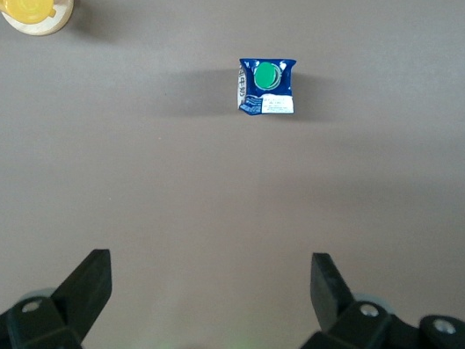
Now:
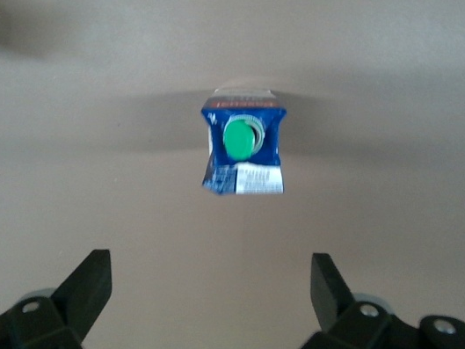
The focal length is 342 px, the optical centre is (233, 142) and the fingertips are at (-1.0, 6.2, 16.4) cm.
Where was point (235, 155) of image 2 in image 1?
[262, 86]
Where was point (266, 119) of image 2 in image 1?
[282, 66]
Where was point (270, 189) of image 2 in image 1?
[284, 110]
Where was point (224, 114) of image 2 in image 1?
[254, 63]
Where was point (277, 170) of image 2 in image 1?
[289, 98]
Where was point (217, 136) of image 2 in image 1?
[249, 77]
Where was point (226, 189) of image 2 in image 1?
[255, 110]
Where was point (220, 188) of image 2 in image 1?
[251, 110]
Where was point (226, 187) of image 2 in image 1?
[255, 109]
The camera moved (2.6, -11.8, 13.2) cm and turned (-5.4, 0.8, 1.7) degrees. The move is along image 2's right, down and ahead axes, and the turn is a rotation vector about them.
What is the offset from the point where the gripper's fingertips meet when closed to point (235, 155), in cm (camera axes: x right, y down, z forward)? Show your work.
Match in image 1: (262, 86)
Lens distortion: small
Without the rotation = (262, 86) rotated by (5.4, -0.8, -1.7) degrees = (256, 52)
Disparity in y = 52 − 155 = -103 px
Pixels from centre = 52 − 142 = -90 px
Depth = (focal length × move down − pixels from centre × move ahead) ÷ disparity = (342 × (-11.8) − (-90) × 13.2) ÷ (-103) = (-4035.6 − (-1188)) ÷ (-103) = -2847.6 ÷ (-103) = 27.6 cm
Right of the camera = (x − centre x) × depth ÷ focal length = (235 − 233) × 27.6 ÷ 342 = 0.2 cm
Down from the camera = (y − centre y) × depth ÷ focal length = (155 − 142) × 27.6 ÷ 342 = 1.0 cm
From the fingertips = (right, down, depth) − fingertips = (0.2, 1.0, 27.6) − (-1.0, 6.2, 16.4) = (1.2, -5.2, 11.2) cm
Between the fingers? no
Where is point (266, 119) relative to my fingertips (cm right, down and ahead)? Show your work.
Match in image 1: (282, 66)
Lens distortion: small
Without the rotation = (282, 66) rotated by (5.4, -0.8, -1.7) degrees = (276, 30)
Disparity in y = 30 − 119 = -89 px
Pixels from centre = 30 − 142 = -112 px
Depth = (focal length × move down − pixels from centre × move ahead) ÷ disparity = (342 × (-11.8) − (-112) × 13.2) ÷ (-89) = (-4035.6 − (-1478.4)) ÷ (-89) = -2557.2 ÷ (-89) = 28.7 cm
Right of the camera = (x − centre x) × depth ÷ focal length = (266 − 233) × 28.7 ÷ 342 = 2.8 cm
Down from the camera = (y − centre y) × depth ÷ focal length = (119 − 142) × 28.7 ÷ 342 = -1.9 cm
From the fingertips = (right, down, depth) − fingertips = (2.8, -1.9, 28.7) − (-1.0, 6.2, 16.4) = (3.8, -8.1, 12.3) cm
Between the fingers? no
